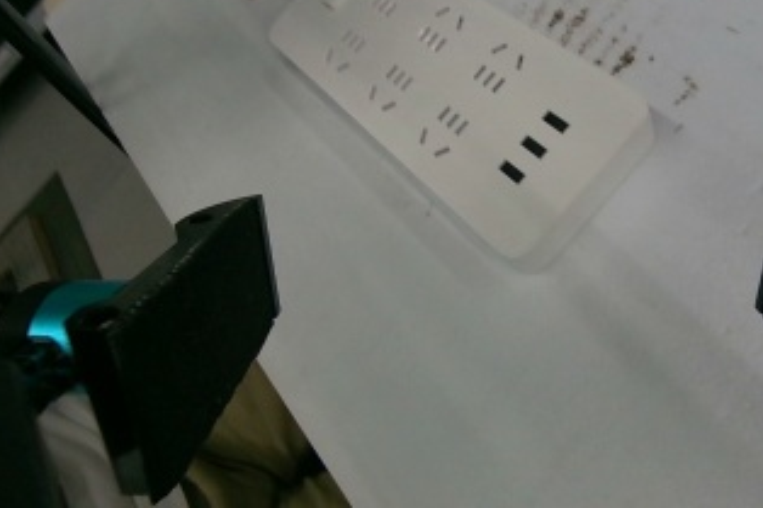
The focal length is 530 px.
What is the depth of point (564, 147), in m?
0.217
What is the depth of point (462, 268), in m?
0.251
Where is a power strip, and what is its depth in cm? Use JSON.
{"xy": [460, 88], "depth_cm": 24.6}
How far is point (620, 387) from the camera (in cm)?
21.0
